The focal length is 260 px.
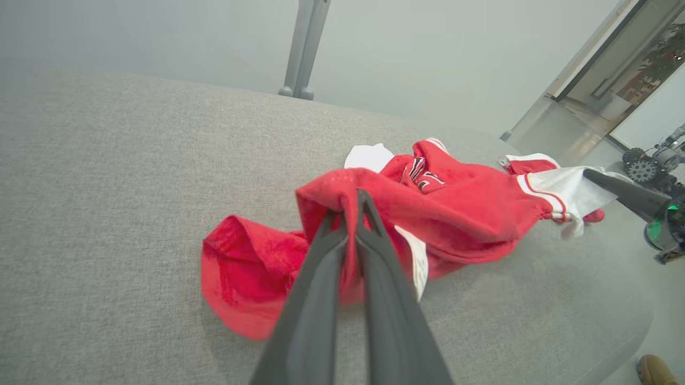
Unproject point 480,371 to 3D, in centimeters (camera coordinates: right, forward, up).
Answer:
(12.4, 22.9, -17.2)

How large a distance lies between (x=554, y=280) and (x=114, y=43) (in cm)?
93.1

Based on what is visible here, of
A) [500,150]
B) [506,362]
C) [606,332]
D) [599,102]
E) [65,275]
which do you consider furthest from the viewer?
[599,102]

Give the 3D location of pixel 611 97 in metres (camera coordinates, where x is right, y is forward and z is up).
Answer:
(3.486, 3.222, 1.100)

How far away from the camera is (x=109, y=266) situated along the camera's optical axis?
0.178 m

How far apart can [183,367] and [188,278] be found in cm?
5.8

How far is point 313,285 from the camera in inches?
2.58

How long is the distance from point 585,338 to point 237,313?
1.334 feet

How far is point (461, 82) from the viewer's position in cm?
90.8

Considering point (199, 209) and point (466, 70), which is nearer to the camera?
point (199, 209)

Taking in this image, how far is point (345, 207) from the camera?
87 mm

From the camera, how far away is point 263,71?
0.693 metres

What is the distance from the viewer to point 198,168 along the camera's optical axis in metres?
0.261

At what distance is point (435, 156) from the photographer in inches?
12.90

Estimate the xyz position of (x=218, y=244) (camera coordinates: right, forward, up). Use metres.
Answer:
(-0.099, 0.204, -0.049)

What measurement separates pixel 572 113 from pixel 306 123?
4.559 m

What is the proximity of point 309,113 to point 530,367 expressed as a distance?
1.389 ft

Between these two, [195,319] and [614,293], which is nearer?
[195,319]

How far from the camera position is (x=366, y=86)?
827 millimetres

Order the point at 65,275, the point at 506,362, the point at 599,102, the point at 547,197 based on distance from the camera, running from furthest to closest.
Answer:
the point at 599,102, the point at 547,197, the point at 506,362, the point at 65,275

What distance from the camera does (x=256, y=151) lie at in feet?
1.005

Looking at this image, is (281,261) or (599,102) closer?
(281,261)

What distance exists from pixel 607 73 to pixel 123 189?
15.853ft
